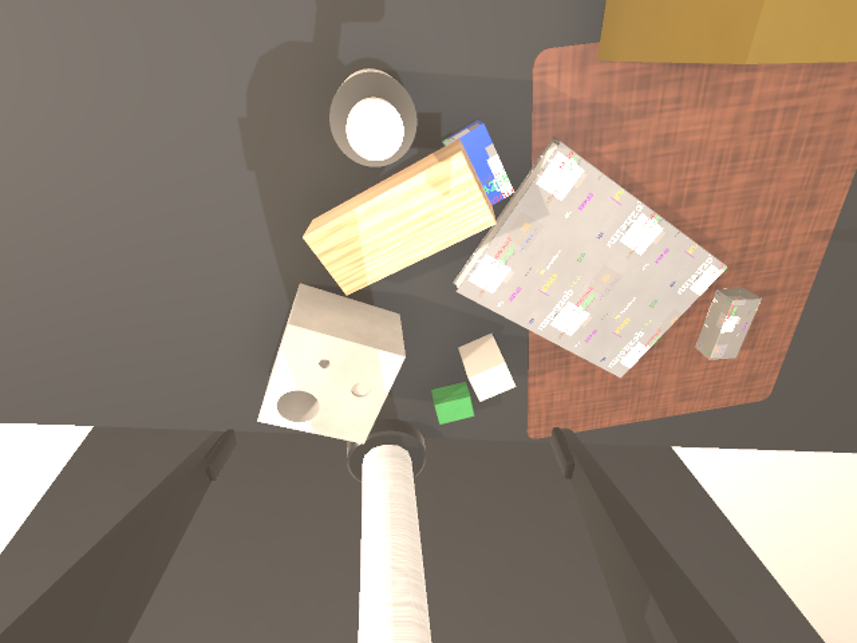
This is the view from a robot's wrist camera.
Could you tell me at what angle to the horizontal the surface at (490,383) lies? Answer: about 0 deg
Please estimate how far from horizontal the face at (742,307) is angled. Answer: about 2 deg
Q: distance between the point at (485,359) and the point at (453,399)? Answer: about 6.4 cm
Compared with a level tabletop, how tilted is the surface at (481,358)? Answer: about 90 deg
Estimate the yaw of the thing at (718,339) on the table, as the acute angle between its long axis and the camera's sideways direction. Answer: about 89 deg
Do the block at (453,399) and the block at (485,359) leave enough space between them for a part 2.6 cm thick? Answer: no
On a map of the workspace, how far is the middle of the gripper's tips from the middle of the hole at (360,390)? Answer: about 15.4 cm
